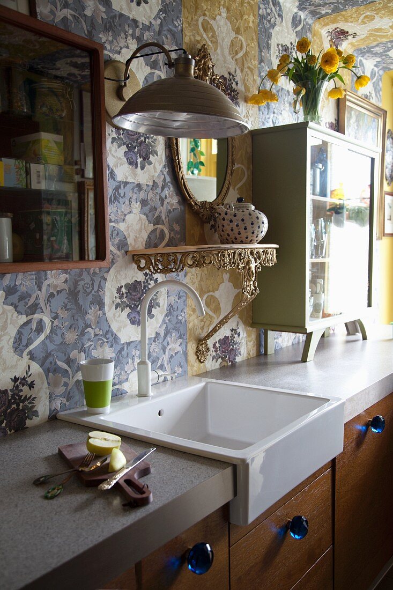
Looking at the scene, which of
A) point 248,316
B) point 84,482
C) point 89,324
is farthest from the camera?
point 248,316

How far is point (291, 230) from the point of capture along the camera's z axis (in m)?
2.12

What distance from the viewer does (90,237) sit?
4.74 feet

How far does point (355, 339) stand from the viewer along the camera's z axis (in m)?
2.72

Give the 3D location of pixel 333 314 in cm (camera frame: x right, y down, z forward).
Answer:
(61, 9, 233)

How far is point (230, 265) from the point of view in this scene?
1.70m

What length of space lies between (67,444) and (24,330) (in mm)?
321

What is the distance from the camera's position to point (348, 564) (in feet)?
5.51

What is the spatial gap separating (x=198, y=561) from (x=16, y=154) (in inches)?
38.6

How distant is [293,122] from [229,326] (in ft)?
3.66

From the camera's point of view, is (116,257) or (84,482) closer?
(84,482)

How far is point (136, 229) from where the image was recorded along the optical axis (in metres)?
1.66

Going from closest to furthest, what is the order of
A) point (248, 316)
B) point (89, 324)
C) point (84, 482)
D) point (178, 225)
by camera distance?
point (84, 482) → point (89, 324) → point (178, 225) → point (248, 316)

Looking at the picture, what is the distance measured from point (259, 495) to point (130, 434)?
0.34m

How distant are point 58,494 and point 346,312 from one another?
177 centimetres

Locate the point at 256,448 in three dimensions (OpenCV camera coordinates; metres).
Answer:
(0.13, 0.34, 1.14)

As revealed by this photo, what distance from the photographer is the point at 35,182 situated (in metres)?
1.29

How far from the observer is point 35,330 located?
136 centimetres

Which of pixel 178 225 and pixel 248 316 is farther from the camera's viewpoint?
pixel 248 316

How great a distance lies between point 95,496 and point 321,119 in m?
2.32

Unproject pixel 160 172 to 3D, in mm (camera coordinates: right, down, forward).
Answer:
(-122, -408, 1742)

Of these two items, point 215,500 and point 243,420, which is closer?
point 215,500

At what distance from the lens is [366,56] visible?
3229 millimetres
